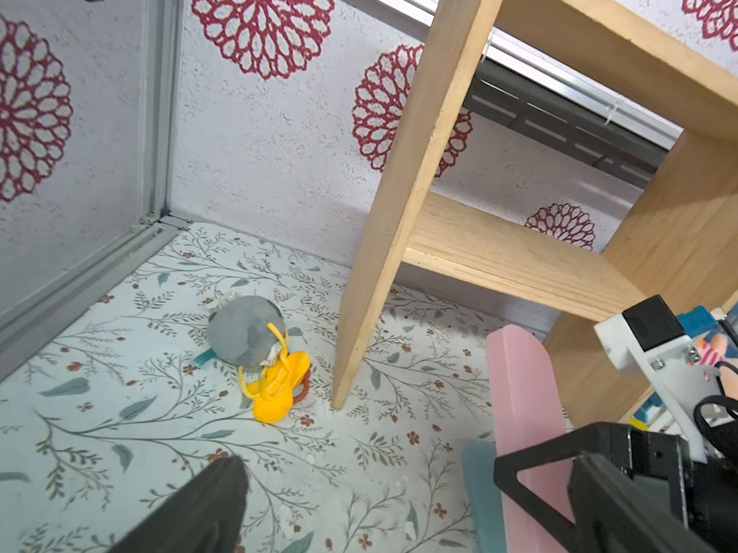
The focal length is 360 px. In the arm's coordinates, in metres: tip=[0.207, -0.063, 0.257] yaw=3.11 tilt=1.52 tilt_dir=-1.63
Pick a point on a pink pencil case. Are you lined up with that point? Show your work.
Pink pencil case: at (520, 388)
Spot straight below the gripper: below the image
Gap right in the image: about 0.109 m
Gap up in the image: about 0.127 m
Image right, in the arm's axes = (cos(yaw), sin(yaw)) = (cos(3.11), sin(3.11)) = (-1.000, 0.032)
Image up, in the arm's axes = (-sin(yaw), cos(yaw)) = (-0.032, -1.000)
Move = gap right * image right + gap up * image up = 0.109 * (-1.000, 0.032) + 0.127 * (-0.032, -1.000) = (-0.113, -0.124) m
Target = tip + move = (0.207, -0.063) + (-0.113, -0.124) = (0.094, -0.187) m
Length of the move = sqrt((-0.113)^2 + (-0.124)^2) = 0.168 m
Lined up (within 0.02 m)? 0.168 >= 0.02, so no
